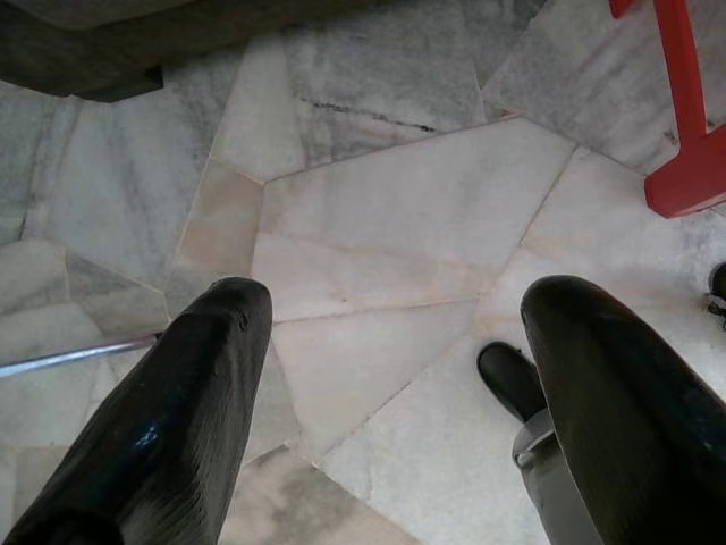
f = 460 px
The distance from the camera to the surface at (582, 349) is 7.8cm.
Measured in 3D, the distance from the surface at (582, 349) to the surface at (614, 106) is 67.7cm.
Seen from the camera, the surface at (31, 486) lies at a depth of 84.3cm.
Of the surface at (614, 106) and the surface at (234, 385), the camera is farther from the surface at (614, 106).
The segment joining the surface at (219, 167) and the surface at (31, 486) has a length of 68.3cm.
